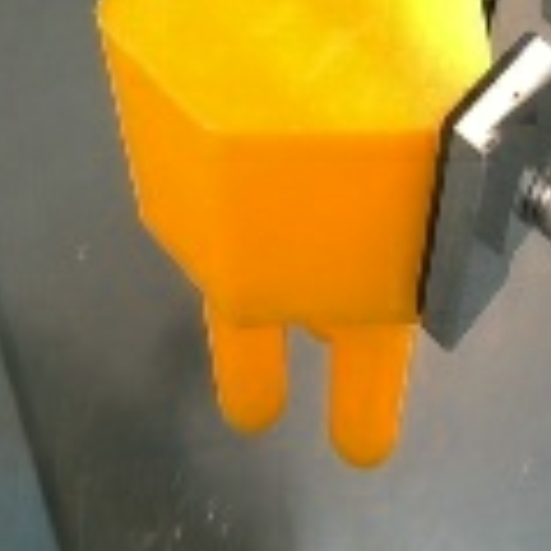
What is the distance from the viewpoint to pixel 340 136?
11.6 cm

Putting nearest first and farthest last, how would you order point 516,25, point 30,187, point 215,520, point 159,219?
point 159,219 → point 215,520 → point 30,187 → point 516,25

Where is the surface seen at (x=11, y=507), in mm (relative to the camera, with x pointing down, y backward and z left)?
(60, -249, 91)

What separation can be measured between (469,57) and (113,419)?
205 mm

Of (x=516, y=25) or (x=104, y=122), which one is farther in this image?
(x=516, y=25)

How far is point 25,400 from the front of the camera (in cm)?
29.2

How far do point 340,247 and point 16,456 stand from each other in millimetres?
177

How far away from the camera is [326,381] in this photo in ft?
0.986

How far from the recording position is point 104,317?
312 mm

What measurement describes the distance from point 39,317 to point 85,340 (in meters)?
0.022

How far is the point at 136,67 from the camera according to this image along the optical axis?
128mm

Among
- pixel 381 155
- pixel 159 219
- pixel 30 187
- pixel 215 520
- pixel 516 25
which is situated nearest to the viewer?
pixel 381 155

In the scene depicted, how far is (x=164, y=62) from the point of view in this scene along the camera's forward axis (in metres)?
0.126

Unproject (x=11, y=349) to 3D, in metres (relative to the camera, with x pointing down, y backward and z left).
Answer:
(0.023, -0.303, 0.109)

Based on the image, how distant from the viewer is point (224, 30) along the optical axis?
12.9cm

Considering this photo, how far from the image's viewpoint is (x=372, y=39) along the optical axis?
0.413 feet

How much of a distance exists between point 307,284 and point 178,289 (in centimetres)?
18.8

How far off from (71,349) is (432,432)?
15.2cm

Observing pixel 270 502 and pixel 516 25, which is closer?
pixel 270 502

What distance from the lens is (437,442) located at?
28.9 centimetres

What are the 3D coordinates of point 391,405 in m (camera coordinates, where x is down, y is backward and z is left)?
(0.024, -0.179, -0.029)

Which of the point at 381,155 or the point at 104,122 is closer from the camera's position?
the point at 381,155

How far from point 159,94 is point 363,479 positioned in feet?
0.606
